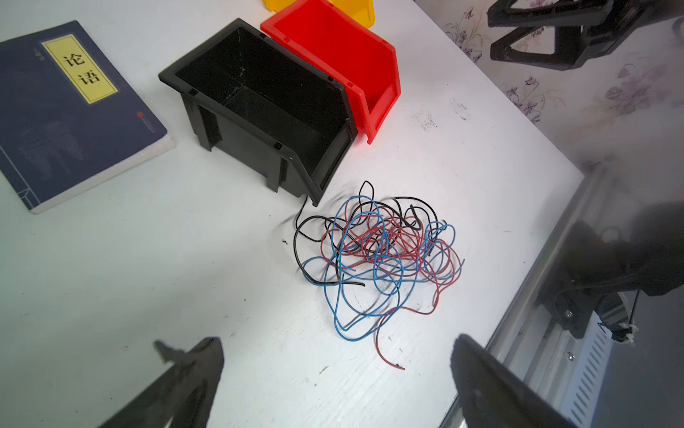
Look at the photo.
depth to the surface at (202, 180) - 26.8 cm.
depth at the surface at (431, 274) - 30.5 cm.
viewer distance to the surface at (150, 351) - 20.1 cm.
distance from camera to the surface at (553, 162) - 48.7 cm.
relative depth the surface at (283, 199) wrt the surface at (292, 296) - 3.8 cm.
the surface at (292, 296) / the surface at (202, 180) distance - 15.6 cm.
